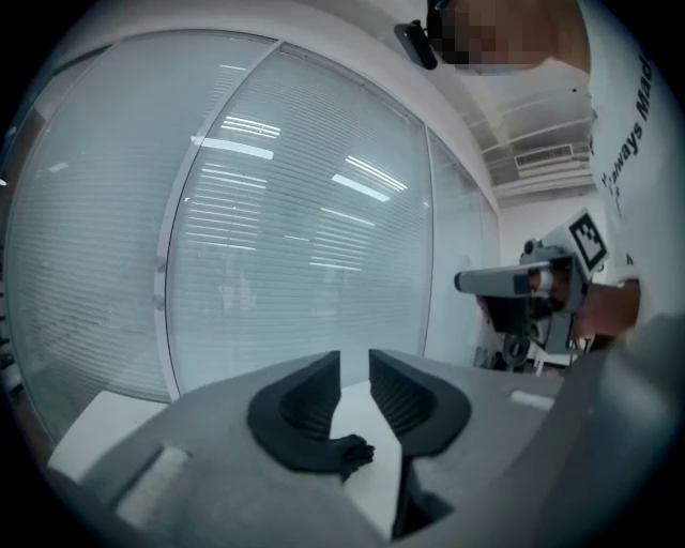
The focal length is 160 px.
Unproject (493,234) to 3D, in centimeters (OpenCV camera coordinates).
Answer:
(237.2, -61.8, 200.0)

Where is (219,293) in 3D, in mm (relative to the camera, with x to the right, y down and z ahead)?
(-392, 64, 431)

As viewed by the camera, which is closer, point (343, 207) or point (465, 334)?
point (343, 207)

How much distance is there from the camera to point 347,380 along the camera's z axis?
2.200 feet

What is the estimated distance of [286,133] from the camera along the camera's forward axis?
1.680ft

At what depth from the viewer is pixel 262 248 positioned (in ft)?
1.635

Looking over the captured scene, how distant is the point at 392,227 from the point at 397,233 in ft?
0.158

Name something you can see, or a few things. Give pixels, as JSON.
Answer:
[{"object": "umbrella", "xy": [350, 451]}]

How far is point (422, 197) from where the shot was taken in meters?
0.935

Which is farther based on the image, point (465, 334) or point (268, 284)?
point (465, 334)

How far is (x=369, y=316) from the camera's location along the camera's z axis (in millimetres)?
724

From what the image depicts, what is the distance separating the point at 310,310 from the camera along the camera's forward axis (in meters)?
0.586

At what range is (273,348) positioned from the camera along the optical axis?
1.704 ft

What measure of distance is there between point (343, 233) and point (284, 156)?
1.265 feet

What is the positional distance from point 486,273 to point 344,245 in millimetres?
553

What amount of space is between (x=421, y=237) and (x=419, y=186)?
344mm

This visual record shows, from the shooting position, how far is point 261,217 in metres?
0.493

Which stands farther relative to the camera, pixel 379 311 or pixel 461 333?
pixel 461 333
